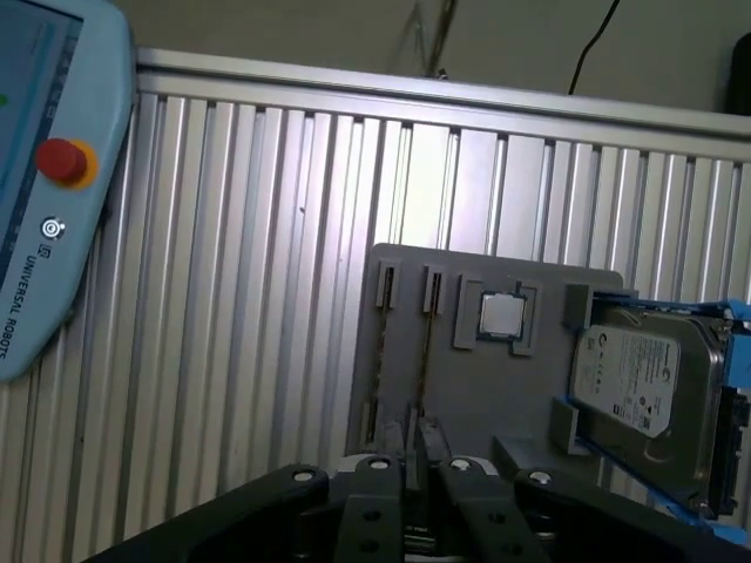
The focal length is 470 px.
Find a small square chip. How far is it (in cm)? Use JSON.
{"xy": [503, 316], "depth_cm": 35.8}
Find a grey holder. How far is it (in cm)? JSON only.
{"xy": [469, 386], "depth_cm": 37.0}
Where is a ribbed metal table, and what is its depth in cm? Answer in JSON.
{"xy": [235, 294], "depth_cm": 37.3}
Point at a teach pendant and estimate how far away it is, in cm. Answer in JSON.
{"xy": [48, 176], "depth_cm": 31.7}
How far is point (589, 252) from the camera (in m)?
0.38
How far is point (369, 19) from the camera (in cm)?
107.1
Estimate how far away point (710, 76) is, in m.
1.05
